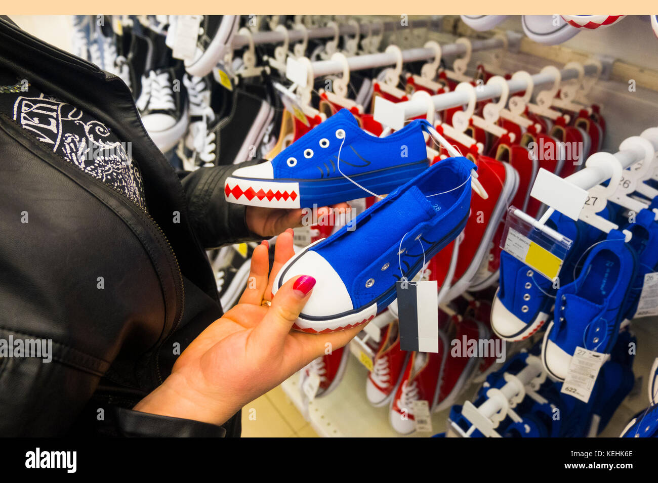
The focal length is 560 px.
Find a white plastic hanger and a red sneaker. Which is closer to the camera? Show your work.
White plastic hanger: at (601, 193), depth ≈ 48.1 cm
Red sneaker: at (418, 386), depth ≈ 75.0 cm
Compare the depths: 48.1 < 75.0
Closer: white plastic hanger
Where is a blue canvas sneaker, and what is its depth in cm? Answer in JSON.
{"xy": [331, 168], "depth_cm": 55.0}
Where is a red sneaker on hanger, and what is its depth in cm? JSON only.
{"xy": [386, 368], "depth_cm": 76.2}
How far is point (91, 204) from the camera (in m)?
0.361
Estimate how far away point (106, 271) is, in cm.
35.7
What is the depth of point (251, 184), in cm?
54.0
